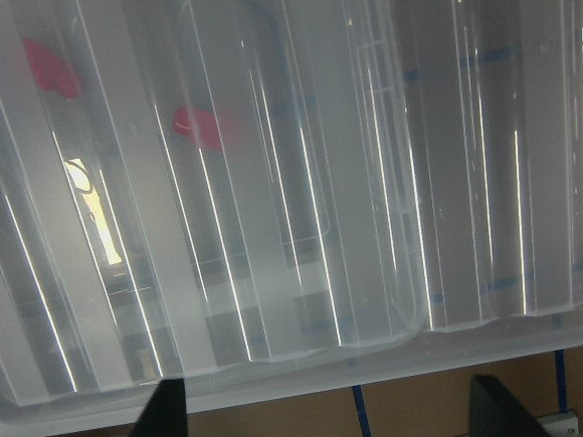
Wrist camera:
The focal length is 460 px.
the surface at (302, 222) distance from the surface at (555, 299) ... 7.0 inches
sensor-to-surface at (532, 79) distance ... 10.9 inches
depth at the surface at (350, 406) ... 21.3 inches
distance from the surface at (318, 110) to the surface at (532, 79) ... 5.1 inches
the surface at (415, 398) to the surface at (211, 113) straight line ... 16.7 inches
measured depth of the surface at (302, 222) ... 11.9 inches
